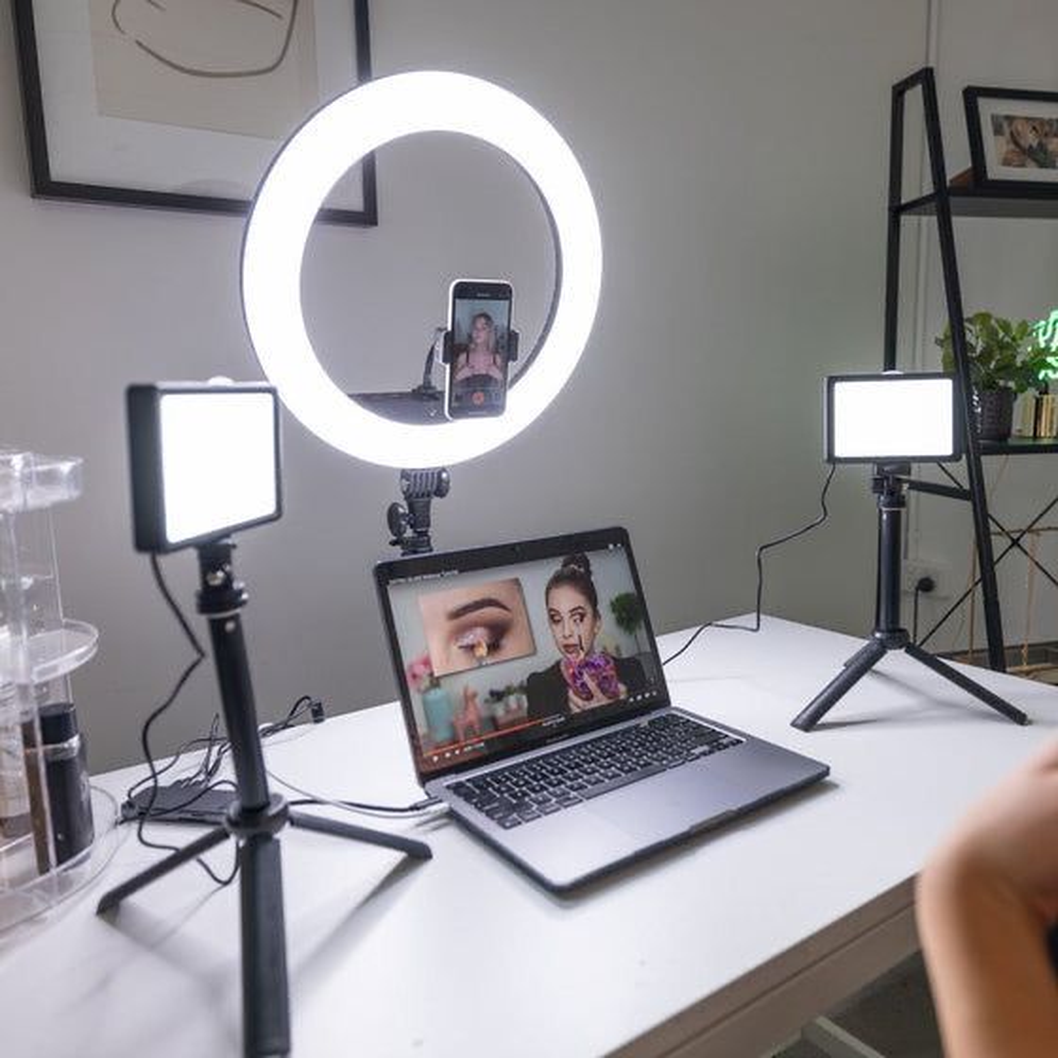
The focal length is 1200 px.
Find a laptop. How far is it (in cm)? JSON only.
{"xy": [560, 707], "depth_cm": 90.1}
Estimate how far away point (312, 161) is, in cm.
79.8
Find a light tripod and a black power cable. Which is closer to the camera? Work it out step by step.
Light tripod: pixel (252, 819), depth ≈ 70.4 cm
Black power cable: pixel (159, 713), depth ≈ 77.6 cm
Comparison: 70.4 < 77.6
Closer: light tripod
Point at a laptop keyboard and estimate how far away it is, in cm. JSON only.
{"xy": [592, 769], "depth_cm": 84.7}
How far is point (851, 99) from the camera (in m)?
1.424
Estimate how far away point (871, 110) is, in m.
1.443
